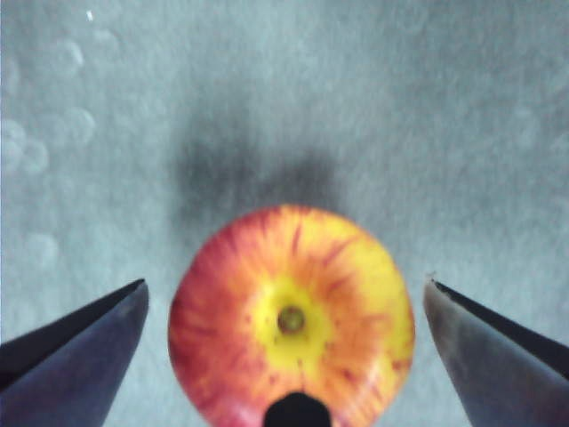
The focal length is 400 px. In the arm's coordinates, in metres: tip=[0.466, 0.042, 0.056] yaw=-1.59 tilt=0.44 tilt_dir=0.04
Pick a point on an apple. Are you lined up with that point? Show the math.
Apple: at (291, 316)
Spot straight below the gripper: (291, 289)
Offset right in the picture ≈ 0.000 m
Offset up in the picture ≈ -0.004 m
Picture right, in the arm's axes = (cos(yaw), sin(yaw)) = (cos(-1.59), sin(-1.59)) = (-0.019, -1.000)
Picture up, in the arm's axes = (-sin(yaw), cos(yaw)) = (1.000, -0.019)
Move = offset right × picture right + offset up × picture up = 0.000 × (-0.019, -1.000) + (-0.004) × (1.000, -0.019) = (-0.004, 0.000) m
Goal = tip + move = (0.466, 0.042) + (-0.004, 0.000) = (0.462, 0.042) m
Distance to move = √((-0.004)² + 0.000²) = 0.004 m
Lined up (within 0.02 m)? 0.004 < 0.02, so yes
